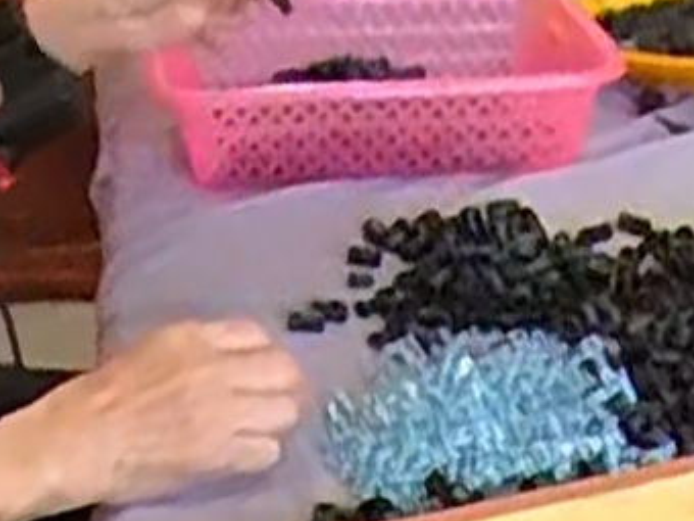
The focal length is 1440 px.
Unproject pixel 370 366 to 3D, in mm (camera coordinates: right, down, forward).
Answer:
(12, 54, 728)

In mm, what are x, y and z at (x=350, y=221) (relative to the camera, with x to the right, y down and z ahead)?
(2, -24, 881)

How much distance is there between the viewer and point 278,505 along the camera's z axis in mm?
619

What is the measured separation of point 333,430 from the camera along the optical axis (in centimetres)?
66.3

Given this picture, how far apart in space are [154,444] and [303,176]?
31.4 cm

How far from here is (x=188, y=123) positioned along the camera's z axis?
0.872 m

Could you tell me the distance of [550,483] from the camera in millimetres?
614

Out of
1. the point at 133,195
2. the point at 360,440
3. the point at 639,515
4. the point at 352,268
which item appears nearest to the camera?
the point at 639,515

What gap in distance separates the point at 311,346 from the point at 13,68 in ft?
0.780

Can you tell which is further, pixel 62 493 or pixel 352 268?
pixel 352 268

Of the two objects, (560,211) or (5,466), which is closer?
(5,466)

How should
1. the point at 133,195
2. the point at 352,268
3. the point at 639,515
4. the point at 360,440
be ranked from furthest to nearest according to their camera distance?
the point at 133,195
the point at 352,268
the point at 360,440
the point at 639,515

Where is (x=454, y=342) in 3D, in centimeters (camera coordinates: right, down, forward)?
(5.4, 4.1, 72.6)

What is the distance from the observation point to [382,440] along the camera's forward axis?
65.1 centimetres

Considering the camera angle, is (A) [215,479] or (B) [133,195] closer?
(A) [215,479]

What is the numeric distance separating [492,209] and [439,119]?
0.284 feet

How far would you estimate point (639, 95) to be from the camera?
1.038 m

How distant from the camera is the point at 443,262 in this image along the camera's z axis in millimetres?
798

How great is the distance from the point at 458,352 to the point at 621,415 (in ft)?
0.318

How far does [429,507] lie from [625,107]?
505 millimetres

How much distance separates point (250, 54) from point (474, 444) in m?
0.466

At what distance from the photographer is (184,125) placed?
34.49 inches

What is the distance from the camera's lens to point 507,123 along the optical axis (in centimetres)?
90.3
